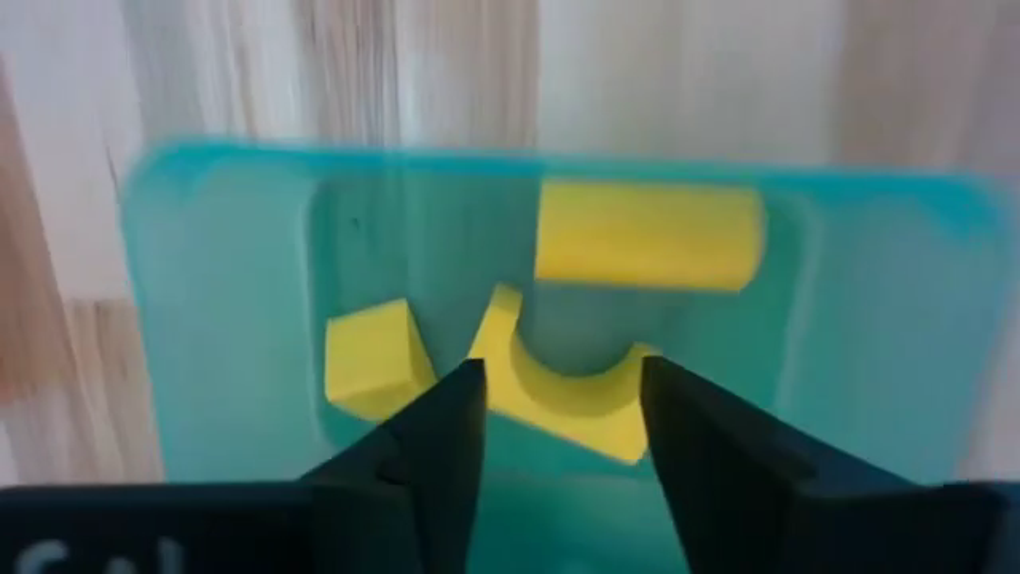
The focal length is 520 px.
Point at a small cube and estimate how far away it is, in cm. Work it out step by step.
Location: (378, 354)
Edge pixels: (325, 379), (422, 347)
Apparent size = sqrt((422 - 325)**2 + (379 - 347)**2) = 102 px
Actual size ~ 3.3 cm
Distance from the camera = focal length * actual size / apparent size = 520 * 3.3 / 102 = 16.8 cm
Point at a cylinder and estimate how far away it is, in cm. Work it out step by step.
Location: (649, 238)
Edge pixels: (537, 231), (761, 240)
Apparent size = sqrt((761 - 537)**2 + (240 - 231)**2) = 224 px
Actual size ~ 6.4 cm
Distance from the camera = focal length * actual size / apparent size = 520 * 6.4 / 224 = 14.9 cm
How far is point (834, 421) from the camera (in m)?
0.183
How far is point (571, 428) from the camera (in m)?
0.156
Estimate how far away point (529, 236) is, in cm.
17.2
